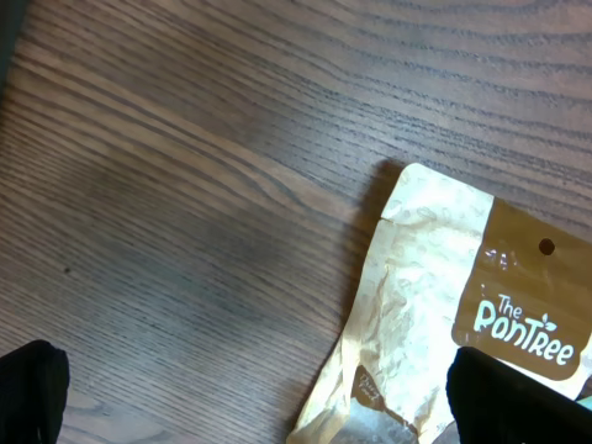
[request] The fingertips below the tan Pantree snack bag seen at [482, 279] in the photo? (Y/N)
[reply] Y.
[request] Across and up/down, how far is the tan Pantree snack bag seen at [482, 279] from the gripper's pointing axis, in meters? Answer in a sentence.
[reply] Go 0.100 meters right and 0.025 meters down.
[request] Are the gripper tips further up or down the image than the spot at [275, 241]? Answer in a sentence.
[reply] In the image, the gripper tips appear further down.
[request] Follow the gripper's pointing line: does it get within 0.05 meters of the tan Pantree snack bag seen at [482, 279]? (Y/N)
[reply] N
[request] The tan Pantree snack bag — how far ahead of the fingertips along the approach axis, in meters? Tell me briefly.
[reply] Estimated 0.073 meters.
